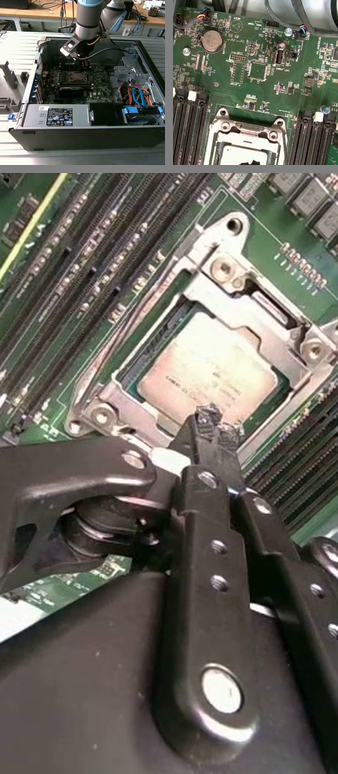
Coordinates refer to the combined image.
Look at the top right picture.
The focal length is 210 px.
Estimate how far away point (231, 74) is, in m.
0.205
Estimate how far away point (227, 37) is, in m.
0.205
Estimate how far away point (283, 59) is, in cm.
20.1
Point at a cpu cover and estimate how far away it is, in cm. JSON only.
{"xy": [244, 130], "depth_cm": 19.8}
